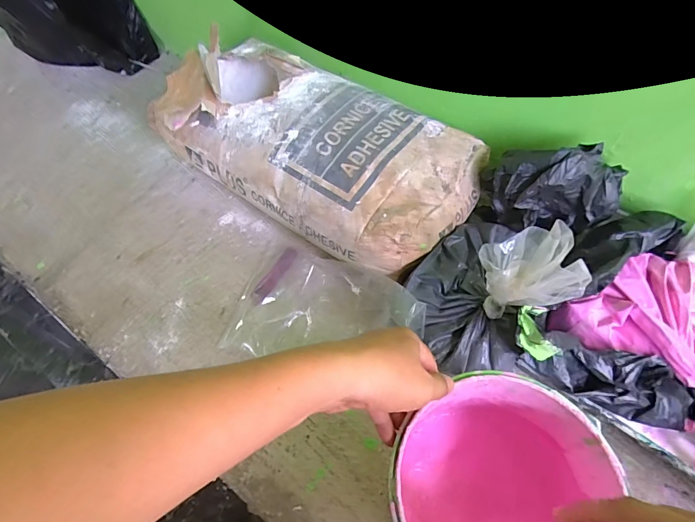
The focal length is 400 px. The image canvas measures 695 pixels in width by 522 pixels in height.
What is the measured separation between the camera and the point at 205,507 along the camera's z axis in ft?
1.598

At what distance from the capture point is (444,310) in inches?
19.99

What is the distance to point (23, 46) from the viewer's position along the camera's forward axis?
0.962 meters

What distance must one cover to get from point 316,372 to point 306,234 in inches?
15.05

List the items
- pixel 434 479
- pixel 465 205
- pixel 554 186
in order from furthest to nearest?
pixel 465 205 > pixel 554 186 > pixel 434 479

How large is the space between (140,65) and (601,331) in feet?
3.624

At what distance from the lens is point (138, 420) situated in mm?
180

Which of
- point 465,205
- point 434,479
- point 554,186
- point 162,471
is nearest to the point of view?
point 162,471

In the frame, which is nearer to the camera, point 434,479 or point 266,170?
point 434,479

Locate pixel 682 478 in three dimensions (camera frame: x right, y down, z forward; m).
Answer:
(0.388, 0.252, 0.464)

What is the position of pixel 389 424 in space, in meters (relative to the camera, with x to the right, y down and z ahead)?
(0.037, 0.144, 0.351)

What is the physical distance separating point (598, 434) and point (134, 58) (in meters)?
1.164

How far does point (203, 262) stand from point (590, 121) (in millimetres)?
619

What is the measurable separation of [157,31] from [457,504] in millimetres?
1181

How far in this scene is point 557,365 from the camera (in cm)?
44.9

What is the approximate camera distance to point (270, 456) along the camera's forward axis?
51.3cm

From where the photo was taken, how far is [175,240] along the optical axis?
705mm

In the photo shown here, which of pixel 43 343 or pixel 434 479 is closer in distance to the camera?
pixel 434 479

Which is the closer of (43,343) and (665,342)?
(665,342)

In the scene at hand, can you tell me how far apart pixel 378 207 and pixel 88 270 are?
51.3 centimetres

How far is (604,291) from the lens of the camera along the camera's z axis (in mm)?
501

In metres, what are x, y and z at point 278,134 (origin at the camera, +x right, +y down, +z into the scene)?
(-0.104, -0.189, 0.601)

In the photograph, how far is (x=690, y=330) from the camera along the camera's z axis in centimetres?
45.6
